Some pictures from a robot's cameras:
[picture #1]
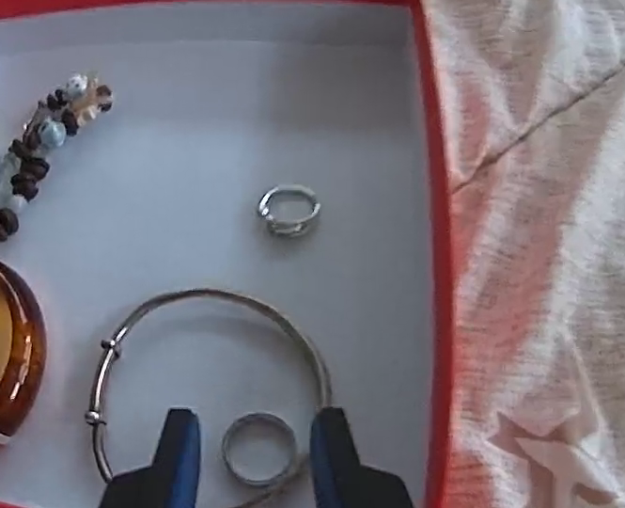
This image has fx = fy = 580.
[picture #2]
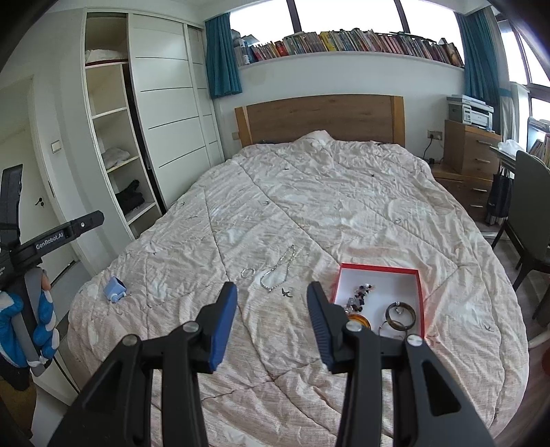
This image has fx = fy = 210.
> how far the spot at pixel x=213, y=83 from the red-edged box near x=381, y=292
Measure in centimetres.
roughly 217.5cm
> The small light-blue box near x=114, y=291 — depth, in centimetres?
roughly 56.9cm
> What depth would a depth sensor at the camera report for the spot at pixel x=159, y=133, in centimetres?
roughly 125.5cm
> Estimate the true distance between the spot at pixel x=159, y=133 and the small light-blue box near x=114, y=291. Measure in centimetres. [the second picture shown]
roughly 117.5cm
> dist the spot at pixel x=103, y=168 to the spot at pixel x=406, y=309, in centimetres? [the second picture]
roughly 144.8cm
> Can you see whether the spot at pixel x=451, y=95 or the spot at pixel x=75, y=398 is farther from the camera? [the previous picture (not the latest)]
the spot at pixel x=451, y=95
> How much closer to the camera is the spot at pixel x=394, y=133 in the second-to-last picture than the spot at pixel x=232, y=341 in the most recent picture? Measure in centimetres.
20.8cm
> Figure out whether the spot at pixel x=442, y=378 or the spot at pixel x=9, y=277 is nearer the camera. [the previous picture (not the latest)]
the spot at pixel x=442, y=378
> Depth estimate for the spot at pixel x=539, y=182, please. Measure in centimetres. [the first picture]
roughly 19.0cm
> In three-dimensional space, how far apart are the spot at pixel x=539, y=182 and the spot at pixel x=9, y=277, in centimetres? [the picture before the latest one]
roughly 18.1cm
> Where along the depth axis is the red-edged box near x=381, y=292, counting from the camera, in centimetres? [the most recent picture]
roughly 44.2cm
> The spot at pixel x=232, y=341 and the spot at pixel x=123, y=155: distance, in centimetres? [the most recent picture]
roughly 138.0cm
